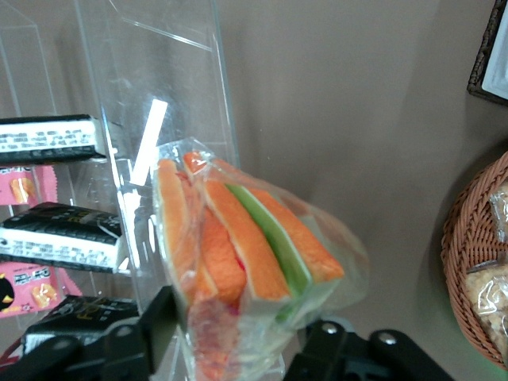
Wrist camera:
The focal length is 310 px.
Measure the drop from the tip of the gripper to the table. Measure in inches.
7.6 in
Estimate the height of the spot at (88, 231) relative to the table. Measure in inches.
5.4 in
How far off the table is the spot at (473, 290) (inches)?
1.7 in
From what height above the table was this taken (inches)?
13.4 in
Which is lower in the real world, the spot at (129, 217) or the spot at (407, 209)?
the spot at (407, 209)
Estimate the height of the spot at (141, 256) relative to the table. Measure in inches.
5.2 in
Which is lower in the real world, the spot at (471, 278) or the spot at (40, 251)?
the spot at (471, 278)
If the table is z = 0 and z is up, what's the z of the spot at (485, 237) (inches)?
1.0 in
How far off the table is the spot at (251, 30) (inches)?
0.0 in
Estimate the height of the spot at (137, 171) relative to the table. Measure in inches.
3.7 in
